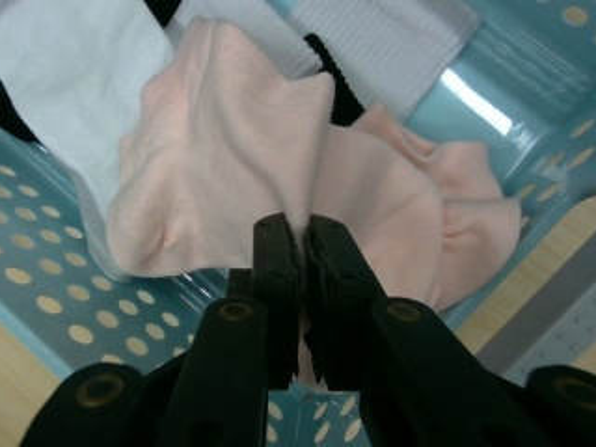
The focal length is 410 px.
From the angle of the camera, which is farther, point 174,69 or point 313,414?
point 313,414

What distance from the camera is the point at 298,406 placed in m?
0.18

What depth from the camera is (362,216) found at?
5.13 inches

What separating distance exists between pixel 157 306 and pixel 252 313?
4.69 inches

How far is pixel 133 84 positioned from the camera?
0.16m

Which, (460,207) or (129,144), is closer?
(460,207)

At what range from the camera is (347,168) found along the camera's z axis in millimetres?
125

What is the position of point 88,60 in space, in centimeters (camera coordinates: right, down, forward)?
(-9.5, -7.4, 17.4)

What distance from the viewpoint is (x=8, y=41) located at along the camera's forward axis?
0.18 meters

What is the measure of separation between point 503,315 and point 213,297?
0.431ft

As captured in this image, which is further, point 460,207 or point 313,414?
point 313,414

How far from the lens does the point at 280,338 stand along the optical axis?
0.08m

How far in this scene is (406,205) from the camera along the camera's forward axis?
0.423 feet

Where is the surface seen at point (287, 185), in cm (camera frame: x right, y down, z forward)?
(-0.3, -1.0, 10.9)

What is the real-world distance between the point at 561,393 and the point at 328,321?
0.04 meters

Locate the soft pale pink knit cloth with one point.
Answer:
(222, 177)

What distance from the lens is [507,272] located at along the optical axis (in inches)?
5.04

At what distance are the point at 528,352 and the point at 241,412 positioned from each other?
0.09 meters
